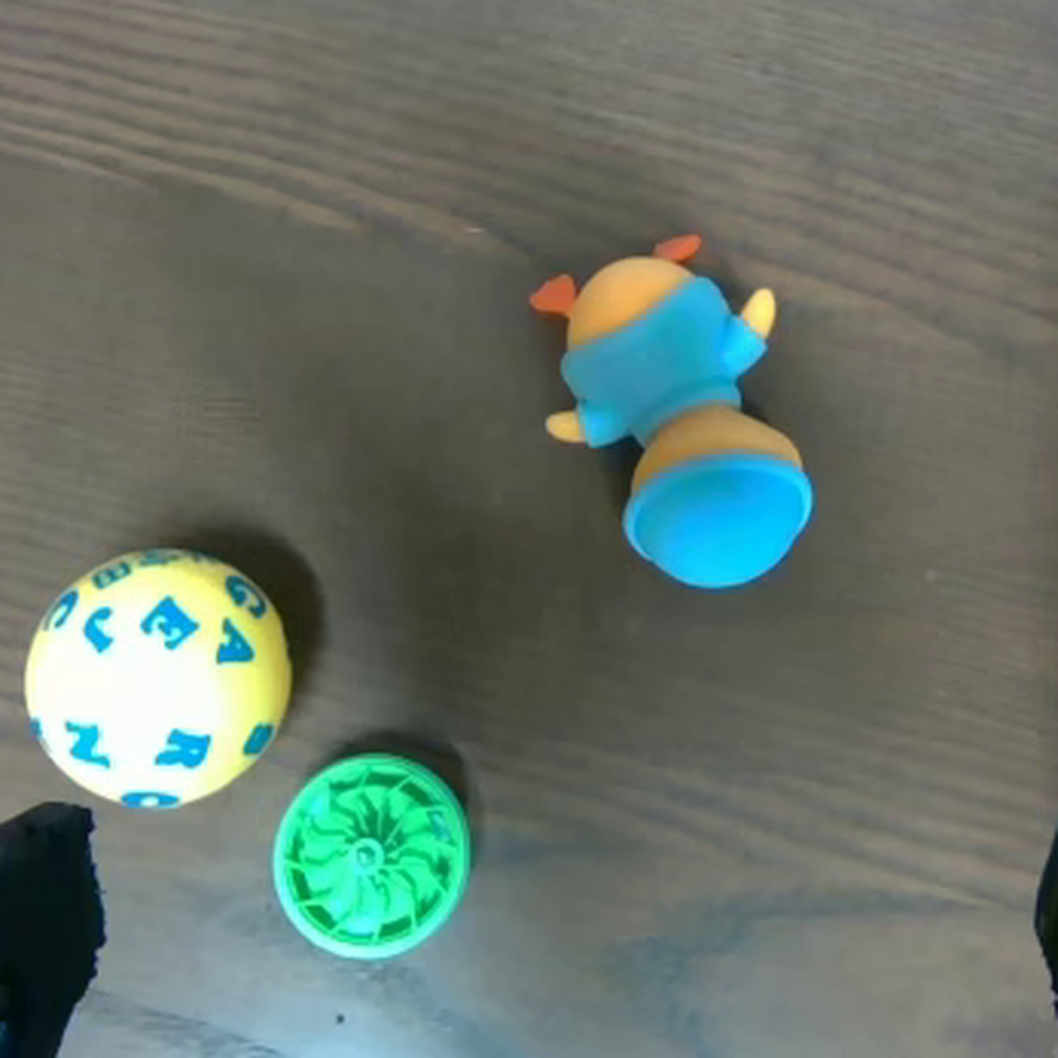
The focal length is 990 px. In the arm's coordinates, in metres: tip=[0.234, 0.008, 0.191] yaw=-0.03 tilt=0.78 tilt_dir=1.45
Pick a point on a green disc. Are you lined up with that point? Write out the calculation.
Green disc: at (370, 858)
Spot straight below the gripper: (493, 846)
Offset right in the image ≈ -0.033 m
Offset up in the image ≈ -0.003 m
Image right, in the arm's axes = (cos(yaw), sin(yaw)) = (cos(-0.03), sin(-0.03)) = (1.000, -0.030)
Image up, in the arm's axes = (-sin(yaw), cos(yaw)) = (0.030, 1.000)
Move = offset right * image right + offset up * image up = -0.033 * (1.000, -0.030) + (-0.003) * (0.030, 1.000) = (-0.033, -0.002) m
New position = tip + move = (0.234, 0.008) + (-0.033, -0.002) = (0.201, 0.006) m
Distance to move = sqrt((-0.033)^2 + (-0.002)^2) = 0.033 m
Lined up (within 0.02 m)? 0.033 >= 0.02, so no
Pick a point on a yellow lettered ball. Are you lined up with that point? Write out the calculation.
Yellow lettered ball: at (160, 663)
Spot straight below the gripper: (493, 846)
Offset right in the image ≈ -0.082 m
Offset up in the image ≈ 0.042 m
Image right, in the arm's axes = (cos(yaw), sin(yaw)) = (cos(-0.03), sin(-0.03)) = (1.000, -0.030)
Image up, in the arm's axes = (-sin(yaw), cos(yaw)) = (0.030, 1.000)
Move = offset right * image right + offset up * image up = -0.082 * (1.000, -0.030) + 0.042 * (0.030, 1.000) = (-0.081, 0.044) m
New position = tip + move = (0.234, 0.008) + (-0.081, 0.044) = (0.153, 0.052) m
Distance to move = sqrt((-0.081)^2 + 0.044^2) = 0.092 m
Lined up (within 0.02 m)? 0.092 >= 0.02, so no
